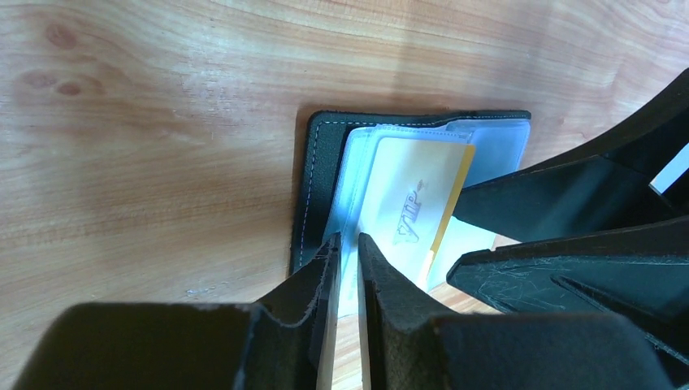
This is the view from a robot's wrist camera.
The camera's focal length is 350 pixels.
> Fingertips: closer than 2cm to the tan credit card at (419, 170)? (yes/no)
No
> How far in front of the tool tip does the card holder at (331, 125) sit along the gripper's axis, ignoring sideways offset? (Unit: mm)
About 19mm, forward only.
